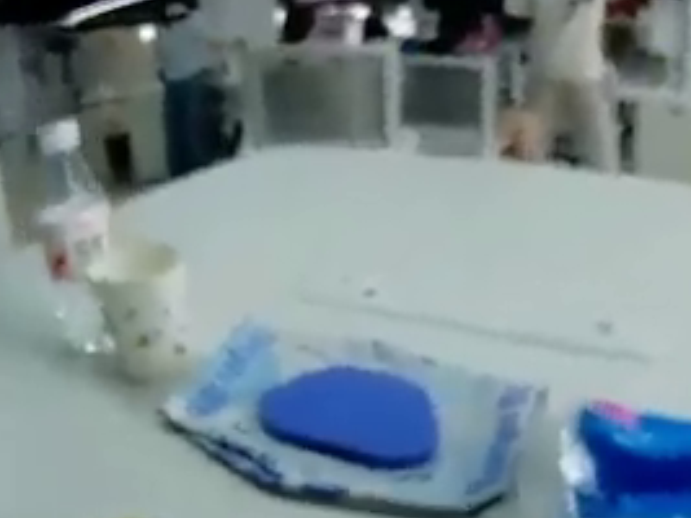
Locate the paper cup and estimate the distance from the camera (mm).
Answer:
(141,309), 335 mm

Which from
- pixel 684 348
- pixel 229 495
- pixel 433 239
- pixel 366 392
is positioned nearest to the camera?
pixel 229 495

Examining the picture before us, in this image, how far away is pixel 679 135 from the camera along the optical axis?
251.9 centimetres

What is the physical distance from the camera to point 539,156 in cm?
232.2

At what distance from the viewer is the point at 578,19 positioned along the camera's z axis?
7.048ft

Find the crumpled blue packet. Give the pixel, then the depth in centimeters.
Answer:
(674,472), 21.9 centimeters

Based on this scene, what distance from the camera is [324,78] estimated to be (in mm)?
1537

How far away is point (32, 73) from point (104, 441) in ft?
17.759

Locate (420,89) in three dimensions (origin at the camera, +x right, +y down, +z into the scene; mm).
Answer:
(277, -658, 2039)

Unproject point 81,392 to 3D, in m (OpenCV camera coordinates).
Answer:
(-0.191, 0.091, 0.353)

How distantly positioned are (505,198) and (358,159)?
13.21 inches

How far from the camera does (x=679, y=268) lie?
0.486 m

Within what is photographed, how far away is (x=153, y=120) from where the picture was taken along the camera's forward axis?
14.129 ft

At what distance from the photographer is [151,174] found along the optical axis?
4.495 meters

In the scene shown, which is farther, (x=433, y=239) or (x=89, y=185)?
(x=433, y=239)

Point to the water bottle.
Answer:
[73,247]

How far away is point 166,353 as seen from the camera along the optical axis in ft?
1.171

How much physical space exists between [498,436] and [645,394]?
12.3 centimetres

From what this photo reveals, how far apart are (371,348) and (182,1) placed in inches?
139.53

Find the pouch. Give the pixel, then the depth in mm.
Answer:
(358, 423), 294 mm

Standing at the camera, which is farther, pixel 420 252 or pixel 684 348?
pixel 420 252
